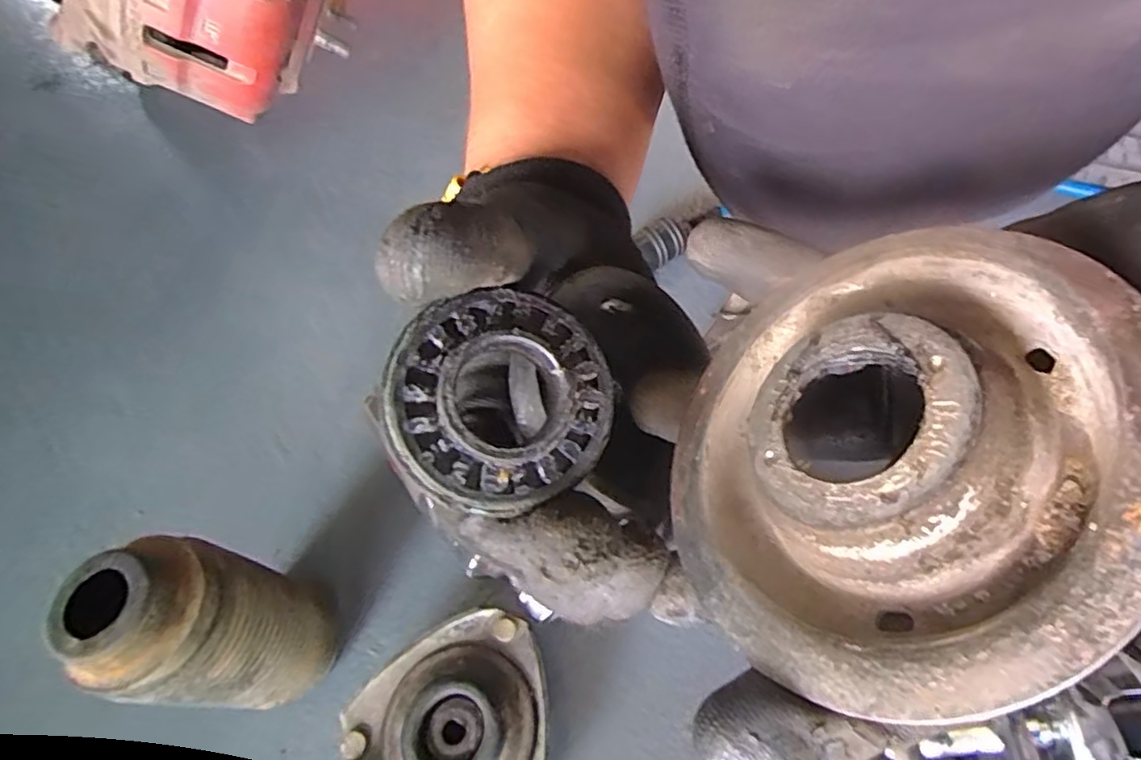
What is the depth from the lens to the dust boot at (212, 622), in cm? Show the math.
Edge pixels: (46, 622), (339, 637)
True size across the line of sight ~ 16.5 cm
Size in pixels = sqrt((339 - 46)**2 + (637 - 622)**2) = 293 px
Focal length ~ 640 px
Distance from the camera = focal length * true size / size in pixels = 640 * 16.5 / 293 = 36.0 cm
